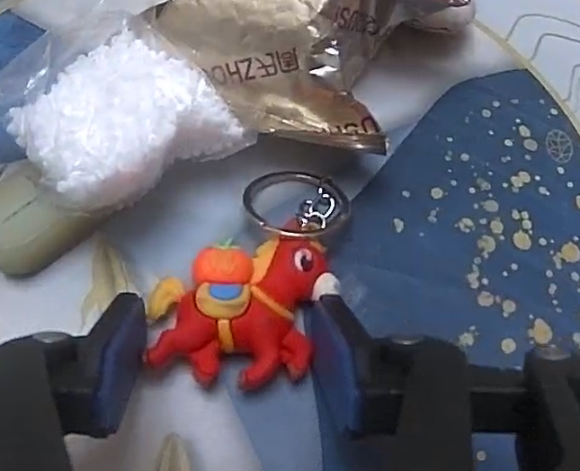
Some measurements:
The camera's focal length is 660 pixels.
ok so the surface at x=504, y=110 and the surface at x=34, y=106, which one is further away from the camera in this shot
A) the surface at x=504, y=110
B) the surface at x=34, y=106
A

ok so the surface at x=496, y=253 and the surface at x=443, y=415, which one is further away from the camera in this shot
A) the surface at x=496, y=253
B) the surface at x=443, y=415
A

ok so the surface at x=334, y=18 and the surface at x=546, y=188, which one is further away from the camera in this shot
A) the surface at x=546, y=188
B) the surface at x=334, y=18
A

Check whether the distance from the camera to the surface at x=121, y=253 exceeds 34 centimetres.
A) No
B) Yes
A

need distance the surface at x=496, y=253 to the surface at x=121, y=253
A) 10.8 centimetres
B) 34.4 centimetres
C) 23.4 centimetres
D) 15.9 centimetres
A

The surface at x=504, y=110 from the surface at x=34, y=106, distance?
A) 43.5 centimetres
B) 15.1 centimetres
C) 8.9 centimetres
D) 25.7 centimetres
B

